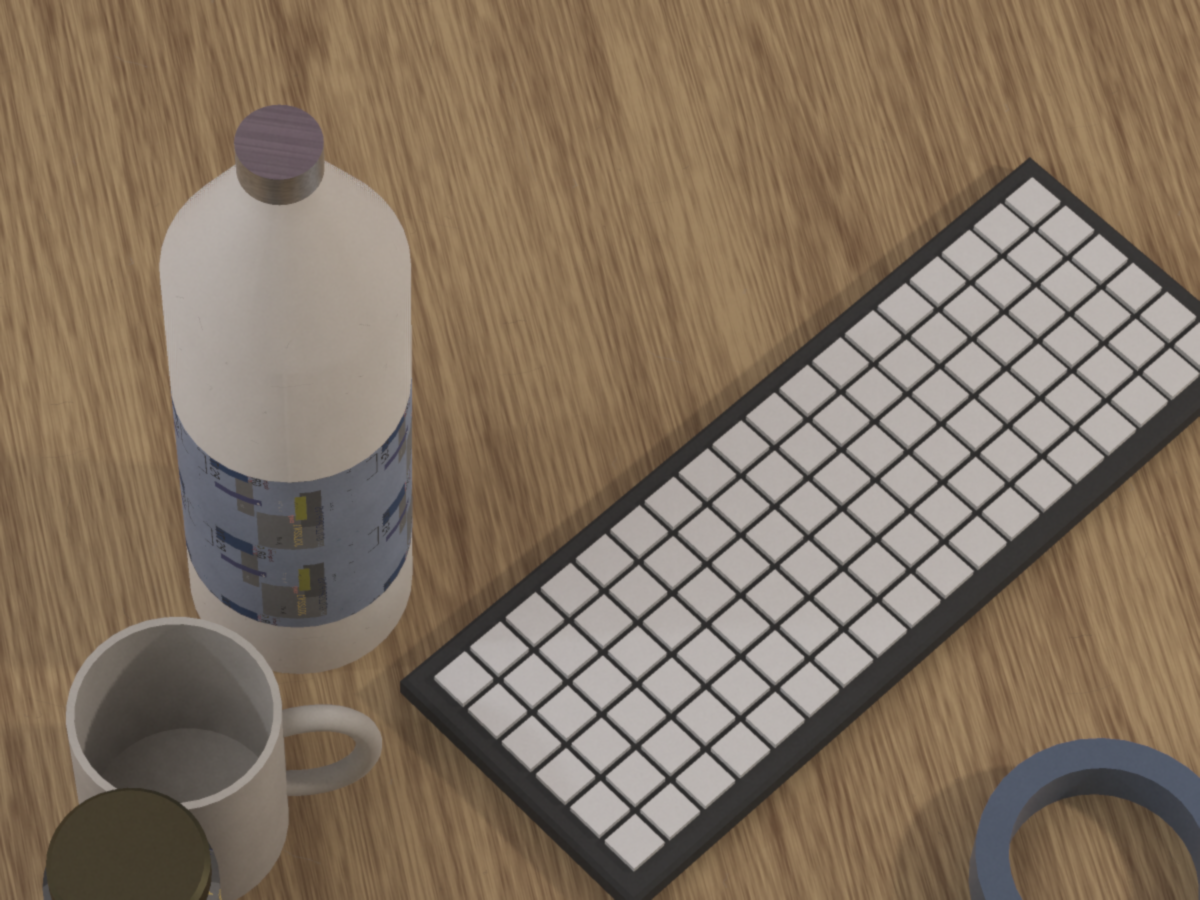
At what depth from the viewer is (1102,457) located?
1766 millimetres

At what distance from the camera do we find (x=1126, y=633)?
1747mm

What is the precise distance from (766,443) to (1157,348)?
0.548 feet

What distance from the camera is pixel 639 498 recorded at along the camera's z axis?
5.750 ft

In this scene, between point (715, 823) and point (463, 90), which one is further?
point (463, 90)

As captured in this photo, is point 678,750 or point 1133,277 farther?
point 1133,277

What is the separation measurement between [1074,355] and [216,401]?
404 mm

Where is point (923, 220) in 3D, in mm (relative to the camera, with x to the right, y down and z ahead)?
(135, -96, 1838)

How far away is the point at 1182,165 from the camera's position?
73.09 inches

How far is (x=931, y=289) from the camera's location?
1802 millimetres

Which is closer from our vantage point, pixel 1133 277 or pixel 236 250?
pixel 236 250

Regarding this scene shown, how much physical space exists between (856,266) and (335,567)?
294 mm

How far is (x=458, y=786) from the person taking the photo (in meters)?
1.704

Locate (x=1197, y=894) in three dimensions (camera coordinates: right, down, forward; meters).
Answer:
(0.229, 0.171, 1.692)

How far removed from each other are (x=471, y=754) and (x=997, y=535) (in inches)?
8.98

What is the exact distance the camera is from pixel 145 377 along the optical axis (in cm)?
178.8

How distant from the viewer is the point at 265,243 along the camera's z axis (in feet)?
4.905
